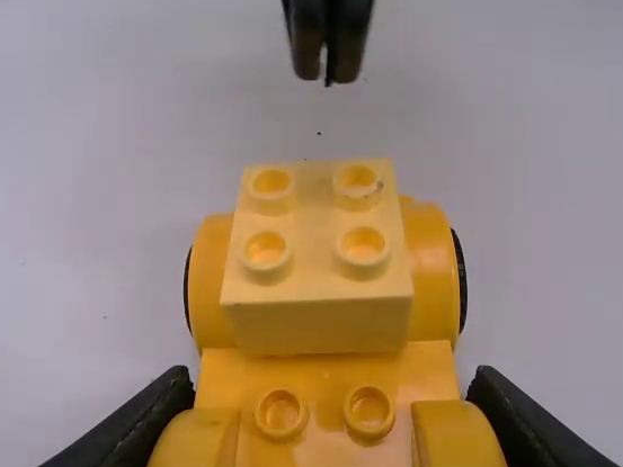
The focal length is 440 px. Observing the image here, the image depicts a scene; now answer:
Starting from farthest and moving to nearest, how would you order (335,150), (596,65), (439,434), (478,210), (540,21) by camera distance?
(540,21) → (596,65) → (335,150) → (478,210) → (439,434)

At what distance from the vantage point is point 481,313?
0.368ft

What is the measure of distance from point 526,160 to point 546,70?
5.9 centimetres

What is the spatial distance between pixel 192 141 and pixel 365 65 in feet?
0.27

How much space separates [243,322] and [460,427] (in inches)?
1.57

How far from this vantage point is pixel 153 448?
0.07m

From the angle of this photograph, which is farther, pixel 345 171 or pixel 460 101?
pixel 460 101

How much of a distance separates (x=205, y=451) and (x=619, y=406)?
90mm

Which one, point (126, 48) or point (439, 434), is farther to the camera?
point (126, 48)

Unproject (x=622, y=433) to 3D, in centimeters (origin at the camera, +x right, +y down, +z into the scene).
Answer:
(6.7, 4.3, 9.2)

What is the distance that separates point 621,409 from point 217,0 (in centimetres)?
24.7

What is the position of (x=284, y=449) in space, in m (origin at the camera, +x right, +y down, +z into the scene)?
(-0.005, 0.038, 0.077)

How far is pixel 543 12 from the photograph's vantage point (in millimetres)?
207

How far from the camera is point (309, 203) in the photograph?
0.282 ft

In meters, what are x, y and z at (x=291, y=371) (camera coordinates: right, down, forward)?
(-0.004, 0.027, 0.086)

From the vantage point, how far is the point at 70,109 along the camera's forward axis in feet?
0.60

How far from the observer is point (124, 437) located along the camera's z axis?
6.6cm

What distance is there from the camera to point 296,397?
7.9 centimetres

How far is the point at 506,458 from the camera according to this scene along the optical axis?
0.236 ft

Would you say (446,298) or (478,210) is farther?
(478,210)

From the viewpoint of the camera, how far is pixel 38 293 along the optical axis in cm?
12.6

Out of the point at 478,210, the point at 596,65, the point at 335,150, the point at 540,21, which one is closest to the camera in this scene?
the point at 478,210

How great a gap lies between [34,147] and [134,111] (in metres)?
0.04
